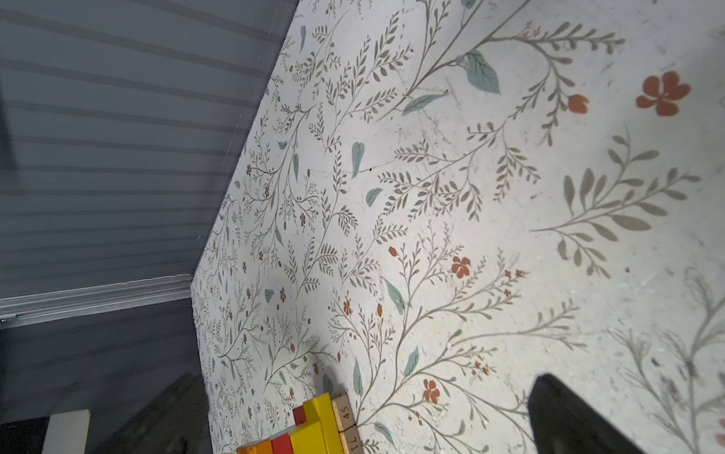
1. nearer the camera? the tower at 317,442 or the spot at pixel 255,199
The tower at 317,442
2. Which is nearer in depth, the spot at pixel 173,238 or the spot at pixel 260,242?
The spot at pixel 260,242
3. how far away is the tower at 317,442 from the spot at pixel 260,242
About 262 millimetres
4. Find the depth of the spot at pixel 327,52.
About 325 millimetres
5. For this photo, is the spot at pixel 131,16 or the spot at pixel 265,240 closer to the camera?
The spot at pixel 131,16
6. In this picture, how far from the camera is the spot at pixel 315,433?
About 305 millimetres
